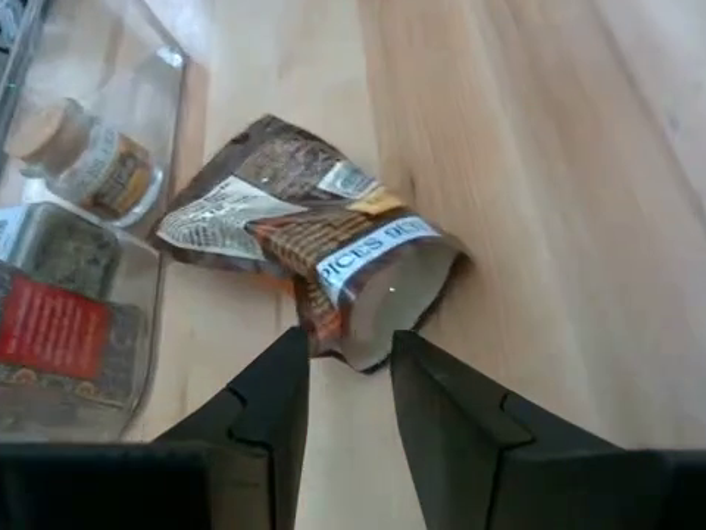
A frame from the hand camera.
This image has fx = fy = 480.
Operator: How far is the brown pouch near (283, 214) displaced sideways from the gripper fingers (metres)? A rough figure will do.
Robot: left: 0.02 m
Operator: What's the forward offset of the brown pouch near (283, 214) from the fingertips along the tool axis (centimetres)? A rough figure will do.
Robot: 5 cm
